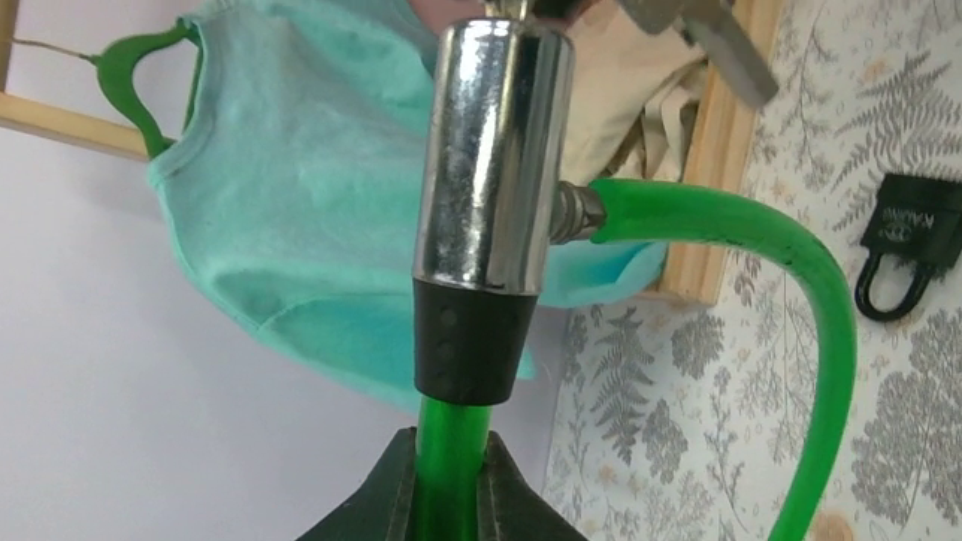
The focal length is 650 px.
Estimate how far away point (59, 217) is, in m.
0.571
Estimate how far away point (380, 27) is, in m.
0.631
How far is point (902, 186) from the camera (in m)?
0.380
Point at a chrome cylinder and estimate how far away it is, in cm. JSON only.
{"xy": [507, 60], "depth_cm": 8.8}
